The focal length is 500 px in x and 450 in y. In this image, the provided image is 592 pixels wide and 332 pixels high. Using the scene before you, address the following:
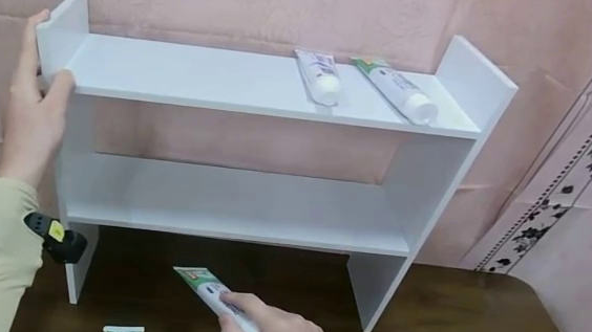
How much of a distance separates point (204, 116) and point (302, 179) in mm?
161

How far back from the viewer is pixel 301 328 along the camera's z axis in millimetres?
410

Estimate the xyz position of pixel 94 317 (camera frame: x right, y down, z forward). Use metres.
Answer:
(-0.263, 0.219, 0.603)

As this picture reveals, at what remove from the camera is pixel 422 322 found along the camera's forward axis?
740mm

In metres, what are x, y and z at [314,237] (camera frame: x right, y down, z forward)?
(0.021, 0.093, 0.591)

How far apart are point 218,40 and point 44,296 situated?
1.425 ft

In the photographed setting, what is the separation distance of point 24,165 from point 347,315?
0.508 metres

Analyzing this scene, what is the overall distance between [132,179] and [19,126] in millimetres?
216

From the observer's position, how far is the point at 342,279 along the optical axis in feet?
2.575

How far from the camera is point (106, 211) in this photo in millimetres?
533

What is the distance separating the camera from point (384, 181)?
738mm

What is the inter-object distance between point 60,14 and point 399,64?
1.242 ft

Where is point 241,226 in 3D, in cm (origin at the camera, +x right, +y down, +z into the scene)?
(-6.2, 7.7, 57.2)

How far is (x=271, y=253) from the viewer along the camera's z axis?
0.829 m

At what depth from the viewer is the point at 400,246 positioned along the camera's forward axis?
0.614 metres

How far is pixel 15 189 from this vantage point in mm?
360

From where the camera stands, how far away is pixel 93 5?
0.568 meters
